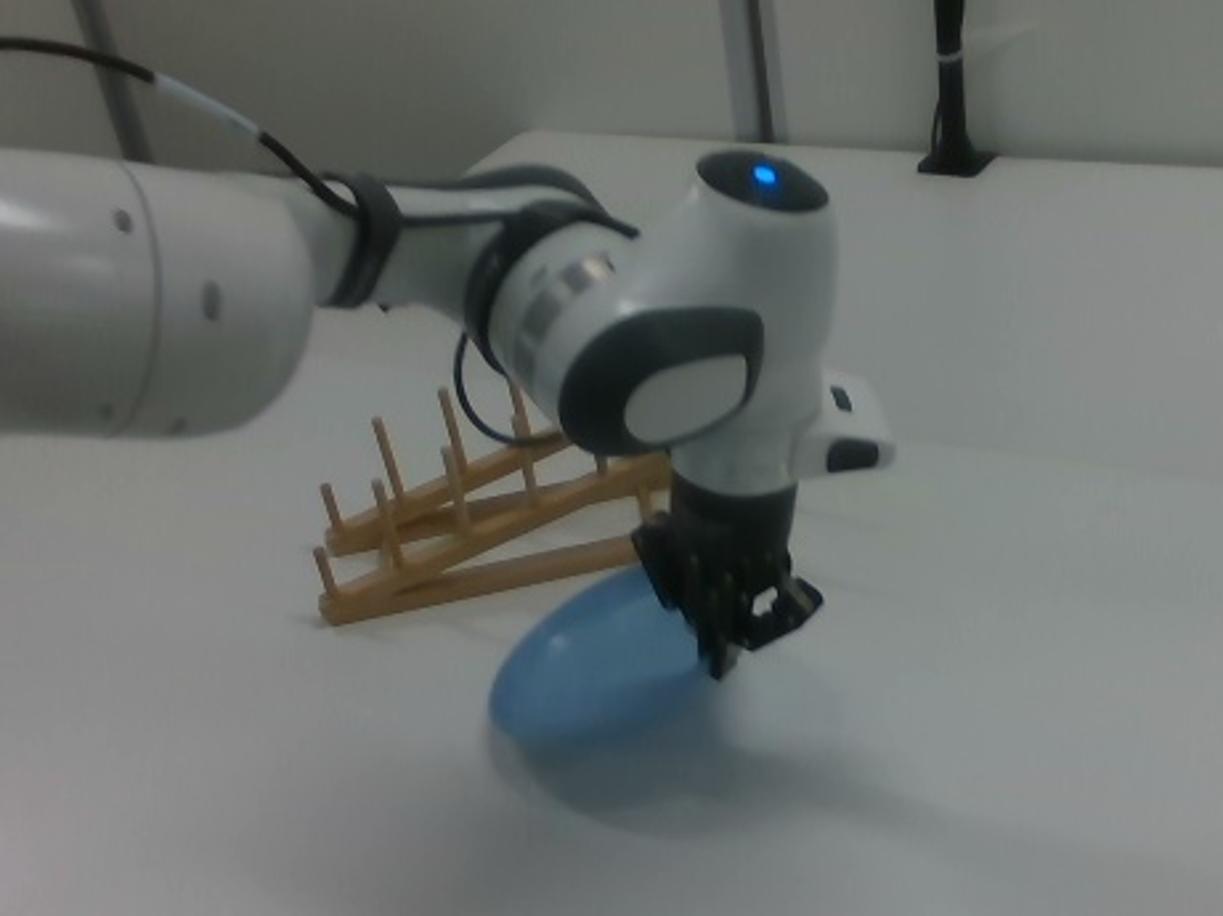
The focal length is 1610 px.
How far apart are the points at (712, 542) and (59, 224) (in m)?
0.433
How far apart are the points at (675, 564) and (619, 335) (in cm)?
27.4
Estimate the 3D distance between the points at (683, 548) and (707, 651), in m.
0.082
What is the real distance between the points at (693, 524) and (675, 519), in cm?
1.8
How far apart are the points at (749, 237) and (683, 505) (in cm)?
19.3
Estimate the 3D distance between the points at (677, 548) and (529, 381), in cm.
21.8
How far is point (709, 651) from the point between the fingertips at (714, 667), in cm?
1.8
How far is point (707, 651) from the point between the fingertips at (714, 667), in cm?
2.1
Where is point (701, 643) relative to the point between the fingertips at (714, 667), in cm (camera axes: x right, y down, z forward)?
-0.8, -1.7, -2.2
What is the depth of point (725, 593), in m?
0.969
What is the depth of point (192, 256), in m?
0.609
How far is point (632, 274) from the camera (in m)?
0.776
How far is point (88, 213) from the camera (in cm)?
58.9
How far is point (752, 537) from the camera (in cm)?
92.0
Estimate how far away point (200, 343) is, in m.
0.613
